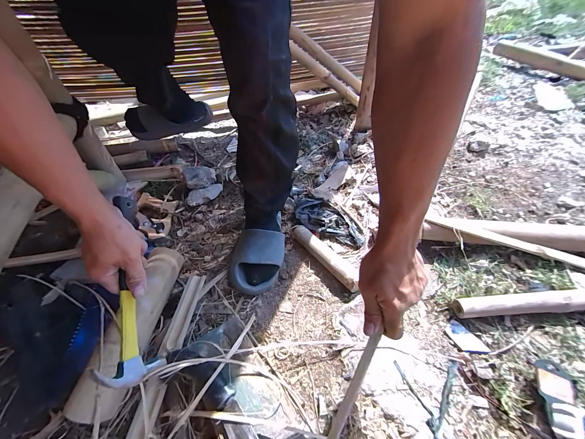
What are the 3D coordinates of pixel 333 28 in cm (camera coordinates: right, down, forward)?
(16.4, -76.3, 99.2)

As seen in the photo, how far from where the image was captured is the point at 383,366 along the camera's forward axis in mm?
456

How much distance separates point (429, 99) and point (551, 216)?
2.444ft

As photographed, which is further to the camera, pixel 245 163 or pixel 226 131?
pixel 226 131

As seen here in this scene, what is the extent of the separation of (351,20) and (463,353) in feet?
3.66

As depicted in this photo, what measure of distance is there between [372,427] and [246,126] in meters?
0.56

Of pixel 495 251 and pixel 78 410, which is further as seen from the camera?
pixel 495 251

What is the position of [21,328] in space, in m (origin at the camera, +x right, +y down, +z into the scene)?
(-0.542, 0.218, 0.497)

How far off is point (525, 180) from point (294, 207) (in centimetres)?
70.6

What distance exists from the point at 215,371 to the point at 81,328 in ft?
1.06

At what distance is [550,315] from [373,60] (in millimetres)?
841

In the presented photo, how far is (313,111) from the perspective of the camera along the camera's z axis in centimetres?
114.6

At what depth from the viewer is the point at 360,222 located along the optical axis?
0.71m

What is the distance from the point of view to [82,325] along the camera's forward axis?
0.51 meters

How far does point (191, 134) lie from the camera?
1.07 m

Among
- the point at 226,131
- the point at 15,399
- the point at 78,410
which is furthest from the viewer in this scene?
the point at 226,131

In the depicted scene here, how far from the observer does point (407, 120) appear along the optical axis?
8.87 inches

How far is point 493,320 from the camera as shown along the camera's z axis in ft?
1.67

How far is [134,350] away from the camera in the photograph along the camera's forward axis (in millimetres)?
349

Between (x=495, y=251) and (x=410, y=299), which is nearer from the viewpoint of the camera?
(x=410, y=299)

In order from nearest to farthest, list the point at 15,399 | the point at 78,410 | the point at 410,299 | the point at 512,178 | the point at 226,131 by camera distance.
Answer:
1. the point at 410,299
2. the point at 78,410
3. the point at 15,399
4. the point at 512,178
5. the point at 226,131

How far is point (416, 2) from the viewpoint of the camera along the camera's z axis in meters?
0.18

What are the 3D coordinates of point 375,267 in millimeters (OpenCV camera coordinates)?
(107, 62, 321)
